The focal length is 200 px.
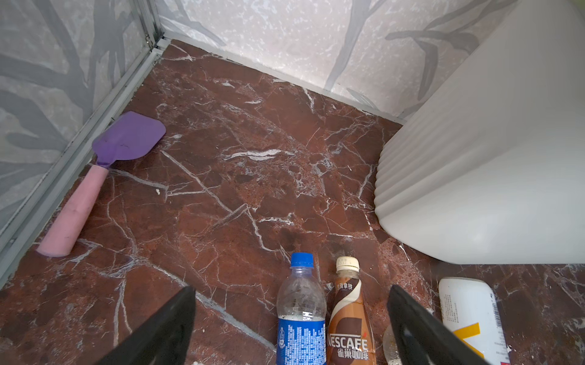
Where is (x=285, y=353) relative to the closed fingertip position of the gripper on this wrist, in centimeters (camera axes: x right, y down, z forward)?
(-0.5, 12.1, 12.5)

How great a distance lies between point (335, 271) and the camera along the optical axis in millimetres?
318

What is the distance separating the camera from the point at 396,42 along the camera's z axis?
15.39 inches

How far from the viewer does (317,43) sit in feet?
1.364

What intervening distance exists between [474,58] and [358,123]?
0.221m

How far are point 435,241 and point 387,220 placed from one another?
0.224 feet

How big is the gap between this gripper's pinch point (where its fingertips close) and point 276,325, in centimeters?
21.6

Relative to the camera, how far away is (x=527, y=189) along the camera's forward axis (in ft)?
0.567

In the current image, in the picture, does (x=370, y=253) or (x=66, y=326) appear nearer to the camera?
(x=66, y=326)

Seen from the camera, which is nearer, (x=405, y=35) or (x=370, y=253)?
(x=370, y=253)

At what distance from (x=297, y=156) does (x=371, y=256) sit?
0.674 feet

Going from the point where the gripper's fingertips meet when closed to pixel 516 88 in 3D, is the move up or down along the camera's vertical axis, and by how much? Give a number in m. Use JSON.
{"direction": "up", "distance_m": 0.127}

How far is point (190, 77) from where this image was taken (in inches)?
15.10

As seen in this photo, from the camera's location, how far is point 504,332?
354mm

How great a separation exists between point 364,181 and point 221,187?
0.261 metres

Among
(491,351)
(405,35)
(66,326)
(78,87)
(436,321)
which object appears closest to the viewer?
(436,321)

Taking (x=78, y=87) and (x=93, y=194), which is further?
(x=78, y=87)

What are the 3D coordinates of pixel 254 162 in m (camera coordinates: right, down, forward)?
(-0.063, -0.030, 0.351)

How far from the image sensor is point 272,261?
0.978 ft

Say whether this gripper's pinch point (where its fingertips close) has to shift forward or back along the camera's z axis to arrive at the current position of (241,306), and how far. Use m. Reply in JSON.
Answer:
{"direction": "forward", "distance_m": 0.173}

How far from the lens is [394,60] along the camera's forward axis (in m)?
0.418

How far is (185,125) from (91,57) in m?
0.178

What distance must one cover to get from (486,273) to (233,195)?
1.612ft

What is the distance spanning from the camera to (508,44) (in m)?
0.201

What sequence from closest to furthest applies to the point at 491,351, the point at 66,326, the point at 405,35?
the point at 66,326 < the point at 491,351 < the point at 405,35

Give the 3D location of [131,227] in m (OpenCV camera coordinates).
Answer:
(-0.209, 0.056, 0.268)

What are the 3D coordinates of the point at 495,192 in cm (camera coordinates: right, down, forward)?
(19.0, 0.9, 19.1)
